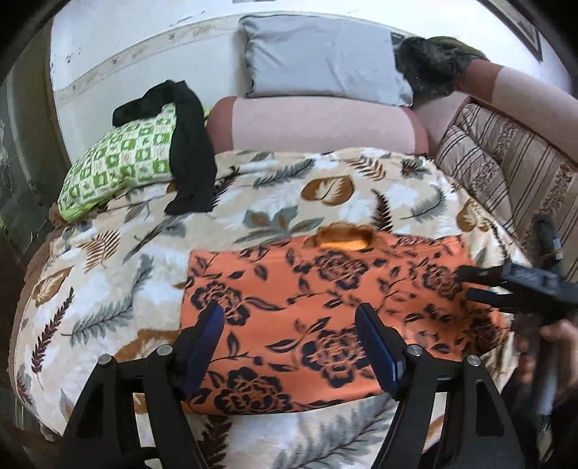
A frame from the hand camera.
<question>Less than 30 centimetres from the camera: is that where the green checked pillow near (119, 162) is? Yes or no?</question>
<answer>No.</answer>
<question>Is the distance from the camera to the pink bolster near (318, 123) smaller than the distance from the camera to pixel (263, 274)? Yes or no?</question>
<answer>No.</answer>
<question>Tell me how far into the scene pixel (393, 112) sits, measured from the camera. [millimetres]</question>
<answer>629 millimetres.</answer>
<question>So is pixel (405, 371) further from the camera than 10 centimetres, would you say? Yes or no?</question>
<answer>No.</answer>
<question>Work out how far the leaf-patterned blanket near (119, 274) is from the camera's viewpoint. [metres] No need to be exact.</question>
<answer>0.31 metres.</answer>
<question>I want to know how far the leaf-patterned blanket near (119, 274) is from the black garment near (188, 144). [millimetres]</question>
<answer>351 millimetres.</answer>
